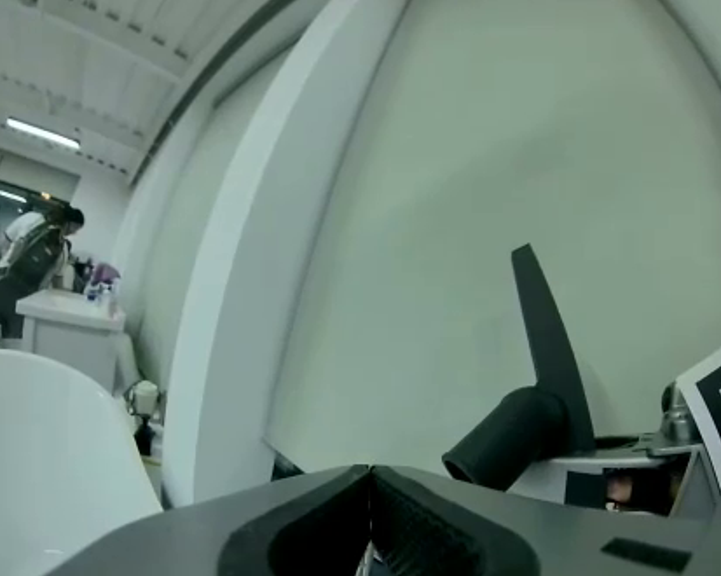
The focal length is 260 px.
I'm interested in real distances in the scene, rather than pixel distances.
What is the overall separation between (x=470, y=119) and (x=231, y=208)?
0.513m

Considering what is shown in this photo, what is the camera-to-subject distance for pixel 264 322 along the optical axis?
51.5cm

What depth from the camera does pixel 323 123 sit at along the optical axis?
0.593 meters

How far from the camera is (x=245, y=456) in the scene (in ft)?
1.550

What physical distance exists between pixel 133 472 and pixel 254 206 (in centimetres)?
69.4

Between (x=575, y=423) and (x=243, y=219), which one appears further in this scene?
(x=243, y=219)

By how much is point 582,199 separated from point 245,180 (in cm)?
60.4

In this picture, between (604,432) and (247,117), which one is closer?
(604,432)

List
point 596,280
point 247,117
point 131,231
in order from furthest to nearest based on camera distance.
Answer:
point 131,231 > point 247,117 > point 596,280

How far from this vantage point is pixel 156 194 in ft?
5.766

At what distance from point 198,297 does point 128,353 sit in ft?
3.275

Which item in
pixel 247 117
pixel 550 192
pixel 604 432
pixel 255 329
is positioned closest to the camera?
pixel 604 432

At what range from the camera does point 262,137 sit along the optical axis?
0.558 metres

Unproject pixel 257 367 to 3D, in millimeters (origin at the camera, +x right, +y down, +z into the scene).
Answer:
(-214, 158, 504)

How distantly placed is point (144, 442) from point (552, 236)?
51.24 inches

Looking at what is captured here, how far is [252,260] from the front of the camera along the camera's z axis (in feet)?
1.614

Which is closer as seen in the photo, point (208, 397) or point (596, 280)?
point (596, 280)

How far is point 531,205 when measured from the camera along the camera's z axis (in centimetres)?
35.4

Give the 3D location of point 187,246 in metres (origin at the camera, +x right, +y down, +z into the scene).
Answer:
(-0.875, -0.235, 1.230)

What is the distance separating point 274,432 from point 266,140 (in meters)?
0.631

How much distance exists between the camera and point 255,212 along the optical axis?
19.35 inches

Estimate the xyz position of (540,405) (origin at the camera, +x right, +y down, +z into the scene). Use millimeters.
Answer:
(114, 70, 135)

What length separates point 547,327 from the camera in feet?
0.538
